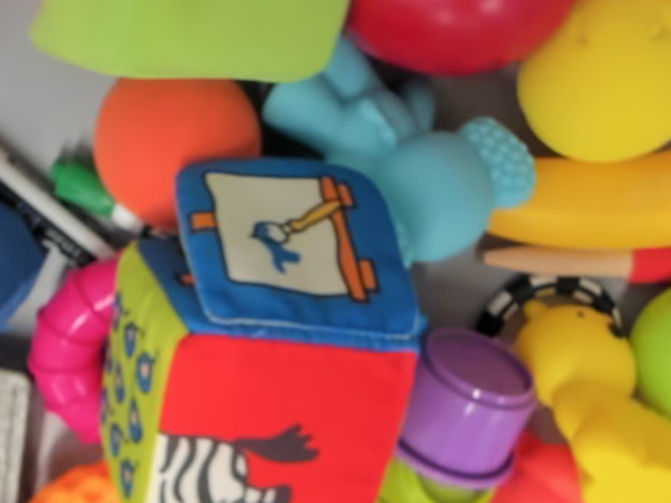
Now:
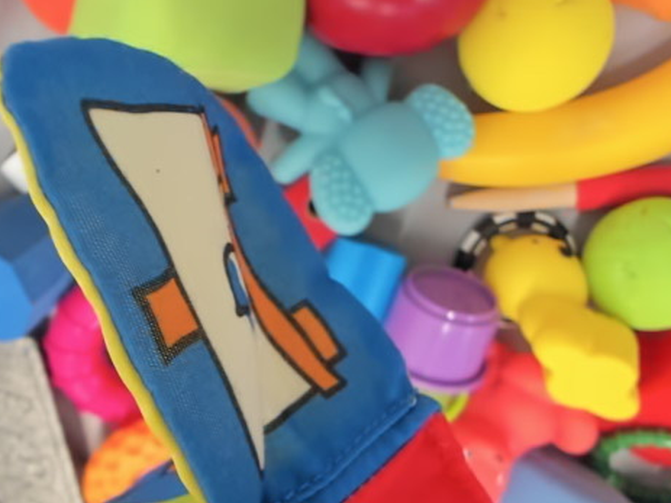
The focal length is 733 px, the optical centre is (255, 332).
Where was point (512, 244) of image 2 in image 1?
[551, 313]
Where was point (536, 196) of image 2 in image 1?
[585, 261]
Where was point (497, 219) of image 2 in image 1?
[535, 281]
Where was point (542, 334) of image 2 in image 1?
[586, 431]
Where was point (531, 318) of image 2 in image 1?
[570, 406]
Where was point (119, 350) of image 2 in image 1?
moved
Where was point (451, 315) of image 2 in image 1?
[477, 393]
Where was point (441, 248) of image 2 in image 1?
[464, 308]
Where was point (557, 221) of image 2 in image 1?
[603, 291]
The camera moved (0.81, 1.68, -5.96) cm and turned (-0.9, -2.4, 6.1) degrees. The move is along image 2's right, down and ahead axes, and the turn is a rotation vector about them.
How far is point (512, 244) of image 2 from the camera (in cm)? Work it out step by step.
Same point in image 1: (551, 313)
Lens distortion: small
Without the rotation = (551, 313) rotated by (0.9, 2.4, -6.1) degrees = (583, 267)
Disparity in x = 583 - 512 = 71 px
Pixels from centre = 583 - 255 = 328 px
Depth = (focal length * move right - pixels from centre * move ahead) / disparity = (733 * 0.81 - 328 * (-5.96)) / 71 = (593.73 - (-1954.88)) / 71 = 2548.61 / 71 = 35.9 cm
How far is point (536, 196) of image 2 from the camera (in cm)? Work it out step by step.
Same point in image 1: (585, 261)
Lens distortion: small
Without the rotation = (585, 261) rotated by (0.9, 2.4, -6.1) degrees = (613, 211)
Disparity in x = 613 - 536 = 77 px
Pixels from centre = 613 - 255 = 358 px
Depth = (focal length * move right - pixels from centre * move ahead) / disparity = (733 * 0.81 - 358 * (-5.96)) / 77 = (593.73 - (-2133.68)) / 77 = 2727.41 / 77 = 35.4 cm
